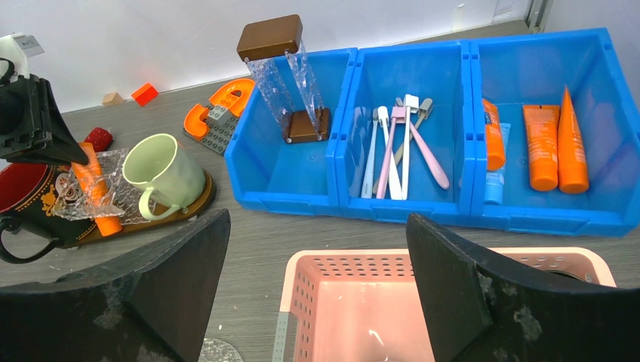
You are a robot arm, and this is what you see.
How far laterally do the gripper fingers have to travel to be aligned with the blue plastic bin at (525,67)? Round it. Roughly 28 cm to the right for the blue plastic bin at (525,67).
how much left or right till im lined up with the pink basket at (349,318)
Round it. Probably 4 cm to the right.
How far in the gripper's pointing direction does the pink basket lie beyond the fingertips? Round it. Approximately 4 cm.
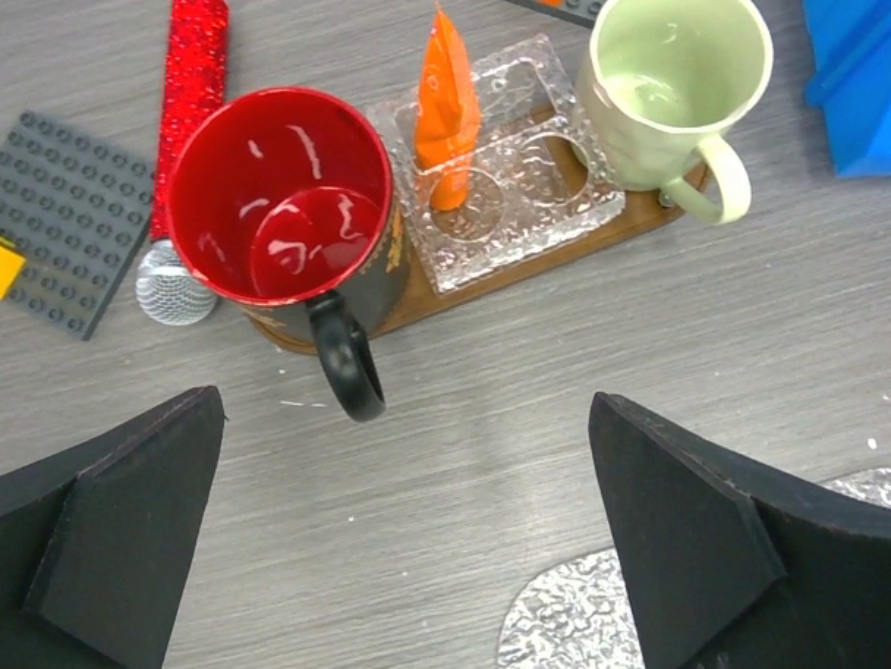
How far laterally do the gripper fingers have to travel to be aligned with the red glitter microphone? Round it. Roughly 14 cm to the left for the red glitter microphone.
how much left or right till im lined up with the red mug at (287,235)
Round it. Probably 7 cm to the left.
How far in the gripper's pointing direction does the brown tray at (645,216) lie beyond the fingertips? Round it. Approximately 21 cm.
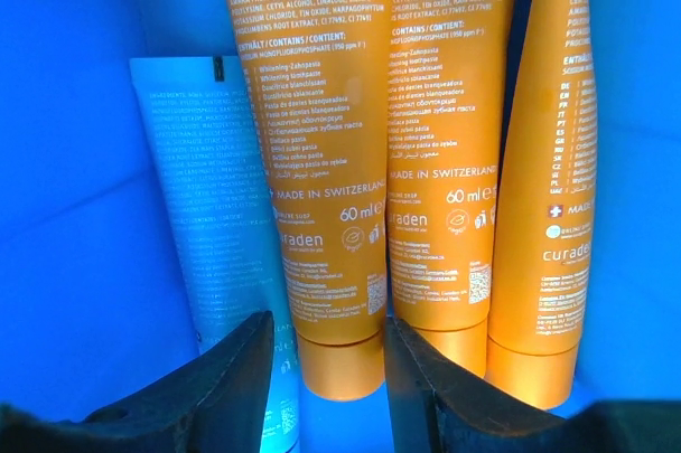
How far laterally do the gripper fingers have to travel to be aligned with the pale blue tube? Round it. Roughly 3 cm to the left for the pale blue tube.
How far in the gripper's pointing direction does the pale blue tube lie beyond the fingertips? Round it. Approximately 3 cm.
